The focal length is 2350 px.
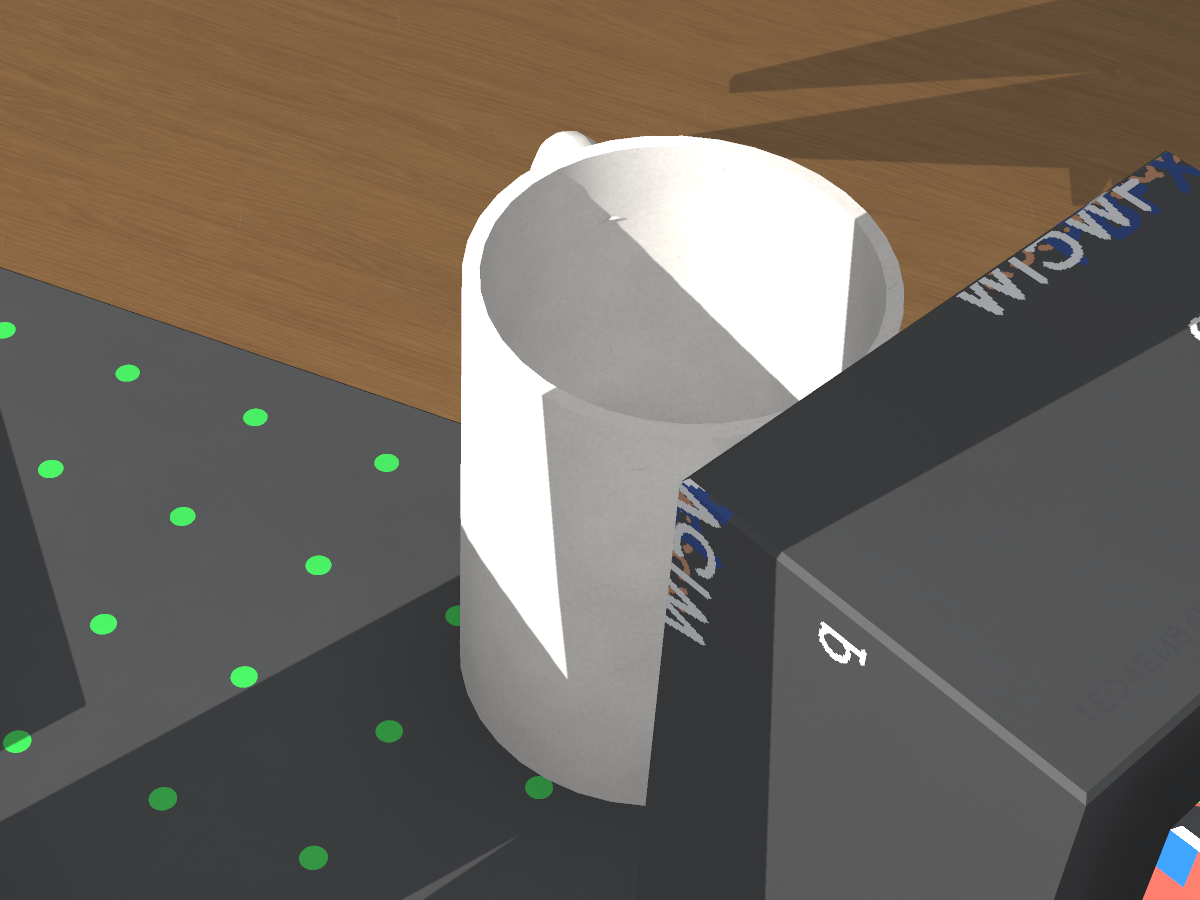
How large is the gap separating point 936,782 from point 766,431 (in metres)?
0.047

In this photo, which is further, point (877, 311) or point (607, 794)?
point (607, 794)

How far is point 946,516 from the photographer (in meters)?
0.279

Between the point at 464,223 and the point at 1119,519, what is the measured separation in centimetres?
137.3

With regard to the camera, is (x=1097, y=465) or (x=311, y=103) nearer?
(x=1097, y=465)

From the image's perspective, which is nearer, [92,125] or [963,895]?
[963,895]

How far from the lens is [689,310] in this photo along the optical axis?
0.449m

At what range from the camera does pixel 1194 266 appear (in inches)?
12.27

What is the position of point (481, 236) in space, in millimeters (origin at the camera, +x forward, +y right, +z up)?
(401, -20, 36)

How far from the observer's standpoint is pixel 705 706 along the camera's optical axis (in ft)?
0.998

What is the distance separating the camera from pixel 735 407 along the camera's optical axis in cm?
46.3

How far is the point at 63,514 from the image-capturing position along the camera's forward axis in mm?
488

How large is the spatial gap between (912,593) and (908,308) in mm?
1341

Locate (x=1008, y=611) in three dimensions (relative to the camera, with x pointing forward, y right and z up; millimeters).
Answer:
(269, 47, -19)

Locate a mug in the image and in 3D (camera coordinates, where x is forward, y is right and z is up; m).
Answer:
[647, 333], at (0.453, 0.009, 0.022)

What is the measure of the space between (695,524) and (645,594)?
11.7cm

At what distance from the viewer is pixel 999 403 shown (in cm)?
29.2

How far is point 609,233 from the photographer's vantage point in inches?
17.02
